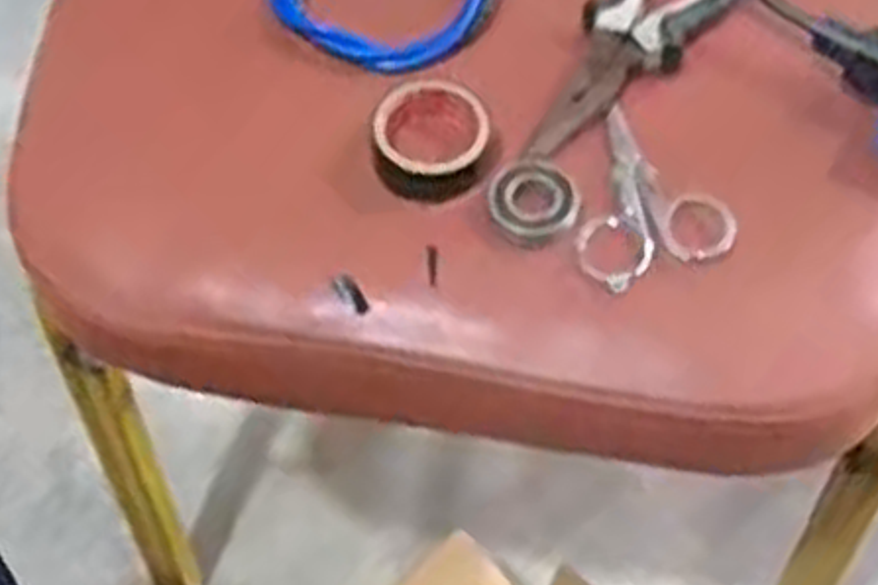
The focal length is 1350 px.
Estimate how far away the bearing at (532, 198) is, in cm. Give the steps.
Endpoints: (485, 202), (580, 202)
Real span ~ 3.6 cm
Span in pixels = 580 - 485 = 95 px
Distance from the camera = focal length * real span / span in pixels = 1350 * 3.6 / 95 = 51.2 cm
